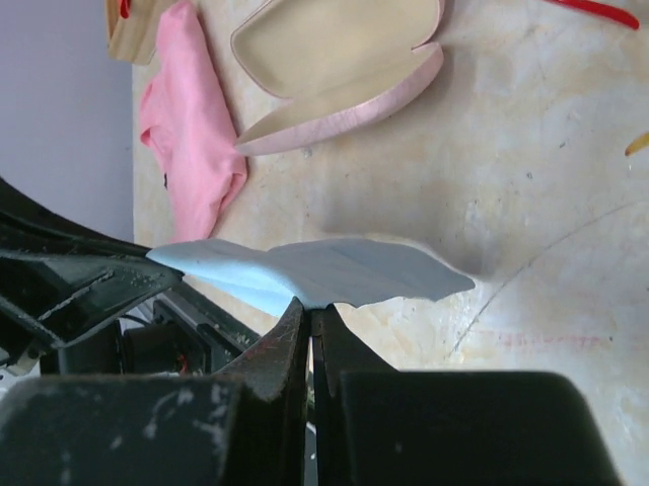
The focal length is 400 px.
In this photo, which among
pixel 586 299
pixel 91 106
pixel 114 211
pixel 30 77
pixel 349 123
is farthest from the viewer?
pixel 114 211

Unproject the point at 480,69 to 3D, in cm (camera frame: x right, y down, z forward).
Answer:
(7.4, -8.4, 18.6)

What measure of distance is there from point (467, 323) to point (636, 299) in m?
0.072

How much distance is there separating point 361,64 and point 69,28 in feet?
2.074

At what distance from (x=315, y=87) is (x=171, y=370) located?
39.6cm

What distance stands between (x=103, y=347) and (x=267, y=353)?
1.423 feet

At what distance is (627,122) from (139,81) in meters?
0.665

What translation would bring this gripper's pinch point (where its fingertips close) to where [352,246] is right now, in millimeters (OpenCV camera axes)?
(18, -20, 59)

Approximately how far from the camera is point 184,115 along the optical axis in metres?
0.405

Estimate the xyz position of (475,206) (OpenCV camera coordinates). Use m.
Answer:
(0.073, -0.020, 0.192)

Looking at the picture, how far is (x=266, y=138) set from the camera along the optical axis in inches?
9.39

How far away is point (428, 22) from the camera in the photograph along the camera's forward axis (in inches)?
7.83

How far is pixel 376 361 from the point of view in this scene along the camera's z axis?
85mm

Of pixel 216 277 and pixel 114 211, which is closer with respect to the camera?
pixel 216 277

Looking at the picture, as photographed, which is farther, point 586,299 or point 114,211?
point 114,211

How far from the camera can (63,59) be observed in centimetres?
63.6

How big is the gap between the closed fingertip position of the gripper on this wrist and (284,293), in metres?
0.012

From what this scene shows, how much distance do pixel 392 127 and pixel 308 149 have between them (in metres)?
0.082

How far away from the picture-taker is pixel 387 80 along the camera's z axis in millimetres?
213

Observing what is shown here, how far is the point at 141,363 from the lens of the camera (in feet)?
1.542

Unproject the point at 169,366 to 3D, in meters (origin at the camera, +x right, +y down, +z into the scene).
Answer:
(-0.193, 0.150, 0.495)

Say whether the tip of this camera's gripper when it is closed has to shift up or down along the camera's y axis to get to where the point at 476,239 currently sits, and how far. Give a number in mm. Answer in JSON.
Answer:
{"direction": "up", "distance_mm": 24}

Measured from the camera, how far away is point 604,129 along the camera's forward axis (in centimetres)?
14.9

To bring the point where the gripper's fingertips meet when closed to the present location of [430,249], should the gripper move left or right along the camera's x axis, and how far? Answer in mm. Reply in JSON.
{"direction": "right", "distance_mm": 61}

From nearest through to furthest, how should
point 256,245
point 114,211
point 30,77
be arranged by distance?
point 256,245, point 30,77, point 114,211

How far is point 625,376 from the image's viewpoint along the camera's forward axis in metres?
0.148
